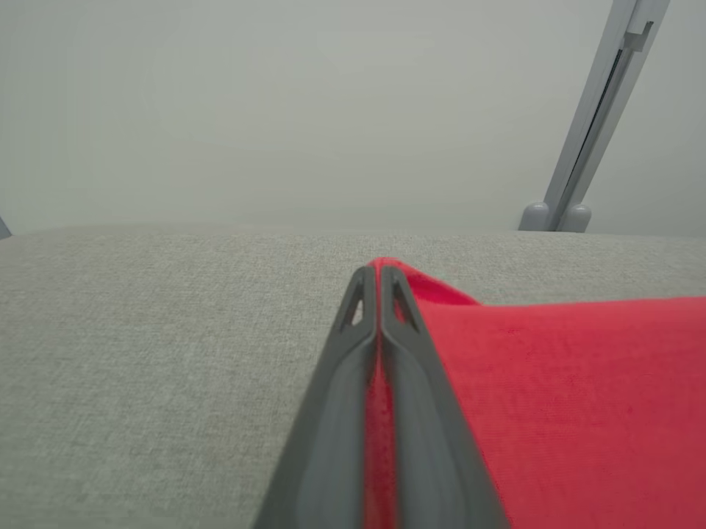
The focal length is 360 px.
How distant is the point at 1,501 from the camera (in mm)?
142

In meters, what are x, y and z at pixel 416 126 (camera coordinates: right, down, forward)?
(0.092, -0.199, 0.504)

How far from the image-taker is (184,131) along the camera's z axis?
55.3 centimetres

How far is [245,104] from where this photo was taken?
51.5cm

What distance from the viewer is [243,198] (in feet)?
2.043

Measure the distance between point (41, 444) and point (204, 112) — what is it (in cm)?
48.2

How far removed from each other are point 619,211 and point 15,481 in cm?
73.2

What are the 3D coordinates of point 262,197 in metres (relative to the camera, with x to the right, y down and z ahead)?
(-0.151, -0.114, 0.616)

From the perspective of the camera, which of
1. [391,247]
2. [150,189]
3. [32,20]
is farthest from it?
[150,189]

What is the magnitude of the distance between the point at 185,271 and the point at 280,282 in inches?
2.67

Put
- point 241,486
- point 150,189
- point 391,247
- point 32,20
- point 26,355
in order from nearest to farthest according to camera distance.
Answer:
point 241,486
point 26,355
point 391,247
point 32,20
point 150,189

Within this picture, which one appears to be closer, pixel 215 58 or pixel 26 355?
pixel 26 355

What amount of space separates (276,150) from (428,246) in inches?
14.31

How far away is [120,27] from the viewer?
466 millimetres

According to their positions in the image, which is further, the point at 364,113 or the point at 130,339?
the point at 364,113

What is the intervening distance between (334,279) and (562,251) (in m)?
0.183

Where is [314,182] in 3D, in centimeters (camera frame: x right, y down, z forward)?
(-6.1, -13.4, 58.5)

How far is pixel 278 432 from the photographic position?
159mm

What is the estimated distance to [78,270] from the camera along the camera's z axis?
10.26 inches

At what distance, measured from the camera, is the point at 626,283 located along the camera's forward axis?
23.1 cm

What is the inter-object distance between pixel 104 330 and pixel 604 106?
607mm

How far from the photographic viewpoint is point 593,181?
1.736 ft

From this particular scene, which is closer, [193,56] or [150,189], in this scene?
[193,56]
